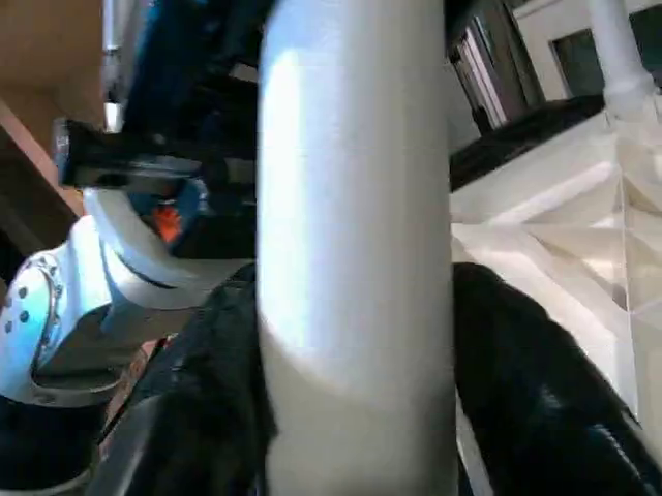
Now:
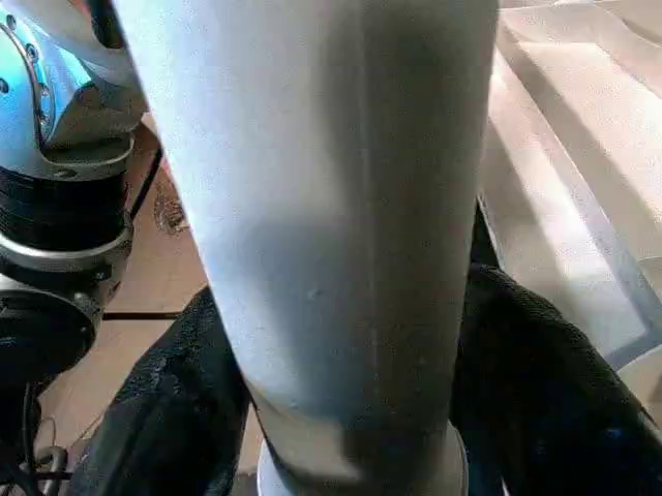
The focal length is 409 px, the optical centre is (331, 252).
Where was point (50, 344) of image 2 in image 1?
out of view
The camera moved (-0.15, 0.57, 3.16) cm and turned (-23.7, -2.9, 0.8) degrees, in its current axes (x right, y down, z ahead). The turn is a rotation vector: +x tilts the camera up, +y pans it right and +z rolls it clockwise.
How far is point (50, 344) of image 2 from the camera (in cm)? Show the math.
Same point in image 1: out of view, so can't triangulate
Depth by eye ≈ 21.5 cm
